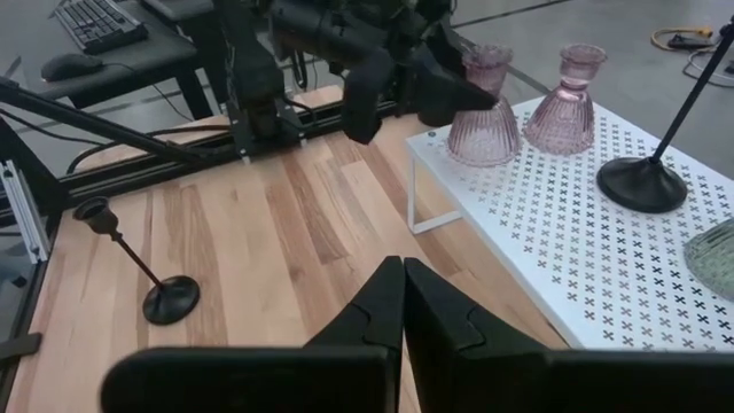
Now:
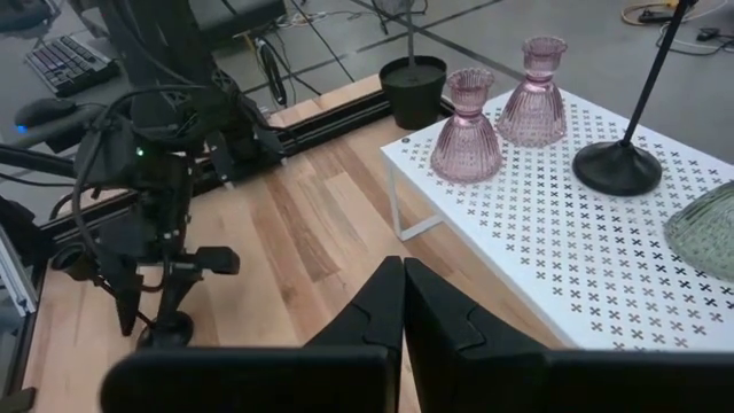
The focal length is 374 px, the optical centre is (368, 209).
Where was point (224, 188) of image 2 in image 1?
[241, 162]
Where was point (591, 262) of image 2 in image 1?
[607, 272]
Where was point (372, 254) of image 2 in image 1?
[383, 243]
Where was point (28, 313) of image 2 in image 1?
[39, 261]
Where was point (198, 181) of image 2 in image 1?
[218, 152]
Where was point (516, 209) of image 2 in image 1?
[537, 213]
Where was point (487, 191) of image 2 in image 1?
[510, 192]
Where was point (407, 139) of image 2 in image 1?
[433, 133]
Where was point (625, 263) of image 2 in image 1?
[642, 277]
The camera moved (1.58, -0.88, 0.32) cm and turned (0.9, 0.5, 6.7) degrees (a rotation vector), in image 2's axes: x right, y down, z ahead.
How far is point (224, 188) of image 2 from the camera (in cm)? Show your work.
Same point in image 1: (241, 162)
Lens distortion: small
Without the rotation = (241, 162) rotated by (-0.9, -0.5, -6.7) degrees = (233, 183)
Shift in x = 233 − 224 = 9 px, too small to triangulate
Estimated depth ≈ 67.6 cm
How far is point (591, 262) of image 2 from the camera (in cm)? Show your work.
Same point in image 1: (607, 272)
Lens distortion: small
Without the rotation = (607, 272) rotated by (-0.9, -0.5, -6.7) degrees = (609, 250)
Shift in x = 609 − 591 = 18 px
Pixels from centre = 609 − 368 = 241 px
Depth = (focal length × move right − pixels from centre × move ahead) ÷ shift = (374 × 1.58 − 241 × 0.32) ÷ 18 = (590.92 − 77.12) ÷ 18 = 513.8 ÷ 18 = 28.5 cm
